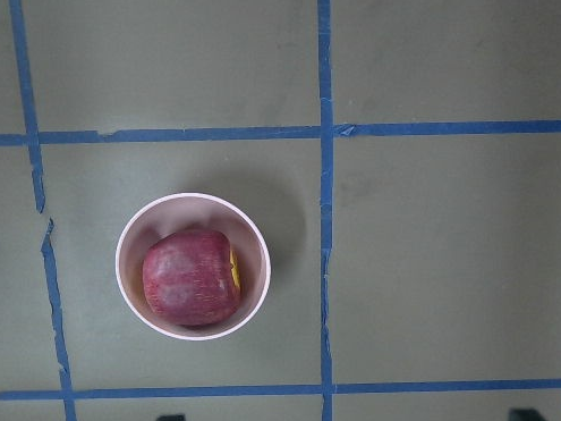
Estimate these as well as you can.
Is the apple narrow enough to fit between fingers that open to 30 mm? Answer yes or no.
no
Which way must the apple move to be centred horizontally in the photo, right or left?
right
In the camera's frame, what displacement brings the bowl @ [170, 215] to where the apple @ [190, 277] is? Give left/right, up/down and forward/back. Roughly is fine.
right 26 mm, down 48 mm, back 44 mm
